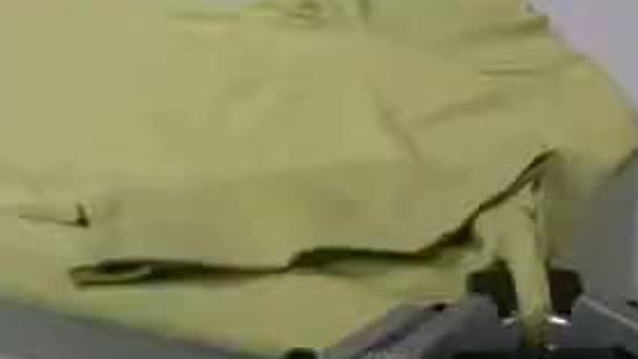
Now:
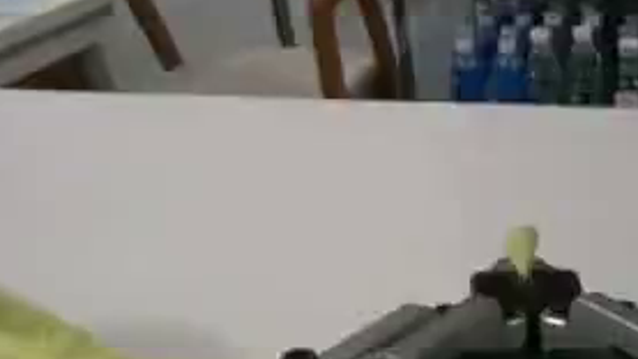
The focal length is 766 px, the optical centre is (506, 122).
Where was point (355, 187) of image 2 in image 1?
out of view
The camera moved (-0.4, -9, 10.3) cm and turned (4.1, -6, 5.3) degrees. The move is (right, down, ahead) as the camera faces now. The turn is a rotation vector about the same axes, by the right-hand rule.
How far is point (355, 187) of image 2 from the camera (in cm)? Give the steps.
Same point in image 1: out of view, so can't triangulate
Depth ≈ 47.2 cm
